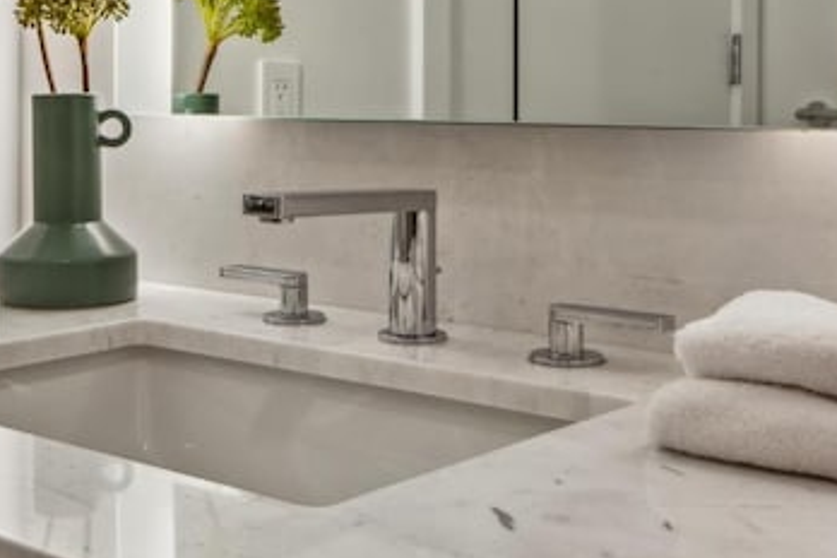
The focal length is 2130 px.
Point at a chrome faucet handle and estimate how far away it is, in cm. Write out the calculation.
Location: (576, 333)
Endpoints: (530, 352), (672, 316)
Apparent span = √((672 - 530)² + (352 - 316)²) = 146 px
Actual span ≈ 11.9 cm
Distance from the camera = focal length × actual span / apparent span = 2130 × 11.9 / 146 = 173.6 cm
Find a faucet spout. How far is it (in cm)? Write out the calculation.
Location: (402, 246)
Endpoints: (272, 191), (446, 335)
Apparent span = √((446 - 272)² + (335 - 191)²) = 226 px
Actual span ≈ 19.3 cm
Distance from the camera = focal length × actual span / apparent span = 2130 × 19.3 / 226 = 181.9 cm
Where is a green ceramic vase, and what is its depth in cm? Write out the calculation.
Location: (68, 215)
Endpoints: (63, 306), (73, 95)
Apparent span = √((73 - 63)² + (306 - 95)²) = 211 px
Actual span ≈ 19.9 cm
Distance from the camera = focal length × actual span / apparent span = 2130 × 19.9 / 211 = 200.9 cm
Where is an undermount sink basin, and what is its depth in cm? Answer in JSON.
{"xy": [236, 419], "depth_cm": 185.9}
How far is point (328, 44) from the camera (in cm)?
202.3
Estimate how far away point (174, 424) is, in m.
1.91
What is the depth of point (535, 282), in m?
1.85
